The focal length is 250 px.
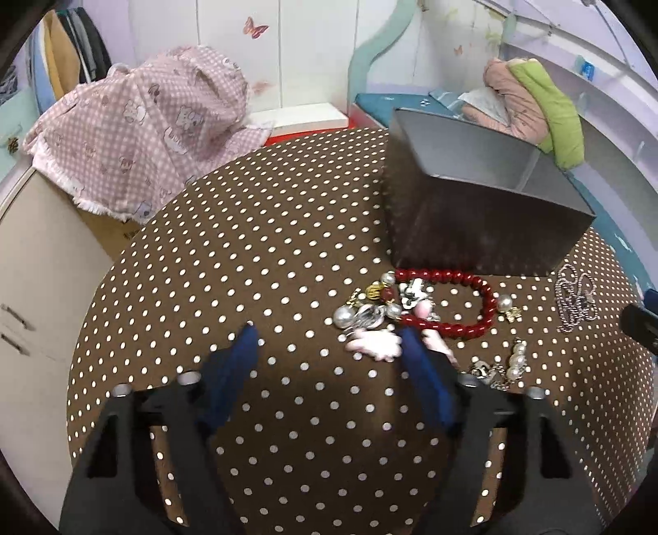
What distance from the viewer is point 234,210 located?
0.179 metres

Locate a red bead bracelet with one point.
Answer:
(460, 300)

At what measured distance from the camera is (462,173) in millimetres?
184

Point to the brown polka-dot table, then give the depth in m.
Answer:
[246, 246], 0.159 m

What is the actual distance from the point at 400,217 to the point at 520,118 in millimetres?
1234

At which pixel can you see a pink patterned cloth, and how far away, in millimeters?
(139, 131), 421 millimeters

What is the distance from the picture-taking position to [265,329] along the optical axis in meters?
0.125

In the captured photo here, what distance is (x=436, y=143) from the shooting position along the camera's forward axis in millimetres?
165

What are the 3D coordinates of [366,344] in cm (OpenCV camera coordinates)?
(1.8, 3.8, 11.7)

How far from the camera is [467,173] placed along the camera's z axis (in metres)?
0.183

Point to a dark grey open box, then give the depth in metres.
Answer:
[485,193], 0.096 metres

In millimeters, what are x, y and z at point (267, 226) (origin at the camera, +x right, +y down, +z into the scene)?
(-42, -26, 169)

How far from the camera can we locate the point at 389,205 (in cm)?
16.5

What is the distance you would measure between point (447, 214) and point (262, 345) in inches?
4.38

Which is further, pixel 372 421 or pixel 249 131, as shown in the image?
pixel 249 131

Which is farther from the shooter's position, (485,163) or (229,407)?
(485,163)

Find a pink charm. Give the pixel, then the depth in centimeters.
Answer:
(376, 343), 11.5 centimeters

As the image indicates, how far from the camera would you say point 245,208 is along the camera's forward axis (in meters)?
0.182

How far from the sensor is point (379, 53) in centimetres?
99.6

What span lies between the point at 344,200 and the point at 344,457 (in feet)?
0.544

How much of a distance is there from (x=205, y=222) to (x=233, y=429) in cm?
14.3

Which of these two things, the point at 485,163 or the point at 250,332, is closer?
the point at 250,332
